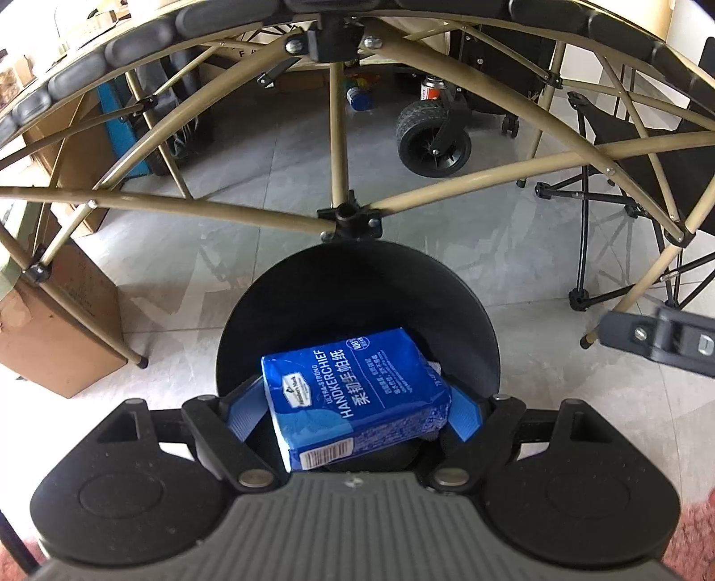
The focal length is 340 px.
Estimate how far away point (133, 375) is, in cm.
52.4
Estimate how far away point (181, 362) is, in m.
0.536
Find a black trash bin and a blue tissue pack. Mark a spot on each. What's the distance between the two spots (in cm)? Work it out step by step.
Black trash bin: at (358, 286), depth ≈ 33.7 cm
Blue tissue pack: at (353, 396), depth ≈ 12.2 cm
Difference in the image plane ≈ 4.9 cm
Depth difference = 33.7 − 12.2 = 21.5 cm
Distance = √(difference in the image plane² + depth difference²) = √(4.9² + 21.5²) = 22.1 cm
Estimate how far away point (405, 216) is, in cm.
68.0
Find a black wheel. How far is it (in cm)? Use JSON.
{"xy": [434, 139], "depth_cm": 64.0}
